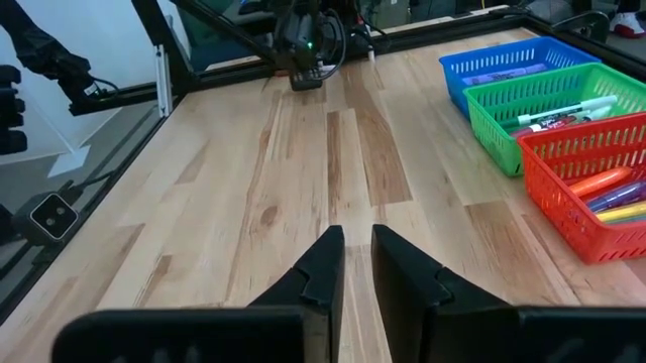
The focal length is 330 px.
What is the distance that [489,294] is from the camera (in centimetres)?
6.3

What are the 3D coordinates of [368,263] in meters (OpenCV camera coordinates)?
(0.034, 0.070, 0.286)

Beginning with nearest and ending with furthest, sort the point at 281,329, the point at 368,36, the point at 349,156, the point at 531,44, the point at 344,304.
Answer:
the point at 281,329, the point at 344,304, the point at 349,156, the point at 531,44, the point at 368,36

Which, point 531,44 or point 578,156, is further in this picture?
point 531,44

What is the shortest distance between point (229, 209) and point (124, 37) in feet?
10.168

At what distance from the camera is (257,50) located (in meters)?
0.692

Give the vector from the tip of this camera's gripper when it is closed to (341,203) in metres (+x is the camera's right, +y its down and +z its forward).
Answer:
(0.002, 0.003, 0.244)

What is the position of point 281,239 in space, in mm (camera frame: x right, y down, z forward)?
(-49, 56, 328)

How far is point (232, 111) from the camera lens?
0.598 meters

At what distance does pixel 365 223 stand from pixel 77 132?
3159 millimetres

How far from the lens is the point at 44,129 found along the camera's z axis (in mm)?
2476

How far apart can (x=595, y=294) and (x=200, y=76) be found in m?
0.770

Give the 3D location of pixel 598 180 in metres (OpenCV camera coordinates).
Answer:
(0.239, -0.002, 0.290)

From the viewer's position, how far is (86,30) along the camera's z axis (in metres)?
2.436

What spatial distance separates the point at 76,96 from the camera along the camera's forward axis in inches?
28.32

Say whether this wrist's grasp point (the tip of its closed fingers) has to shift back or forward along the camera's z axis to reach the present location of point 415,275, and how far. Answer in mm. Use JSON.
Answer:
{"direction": "back", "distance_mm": 39}

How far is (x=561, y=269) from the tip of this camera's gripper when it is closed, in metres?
0.222

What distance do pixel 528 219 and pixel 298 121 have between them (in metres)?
0.346

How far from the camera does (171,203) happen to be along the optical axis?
16.18 inches

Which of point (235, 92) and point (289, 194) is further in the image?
point (235, 92)

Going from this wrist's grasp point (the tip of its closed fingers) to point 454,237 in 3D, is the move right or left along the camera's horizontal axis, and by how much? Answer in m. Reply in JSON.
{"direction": "right", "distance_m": 0.100}

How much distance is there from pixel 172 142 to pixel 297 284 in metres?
0.547

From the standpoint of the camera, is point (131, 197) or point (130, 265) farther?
point (131, 197)

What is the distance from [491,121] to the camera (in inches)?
12.77

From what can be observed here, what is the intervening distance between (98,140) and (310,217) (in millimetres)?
3073

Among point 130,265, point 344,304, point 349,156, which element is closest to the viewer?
point 344,304

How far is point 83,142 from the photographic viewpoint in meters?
2.683
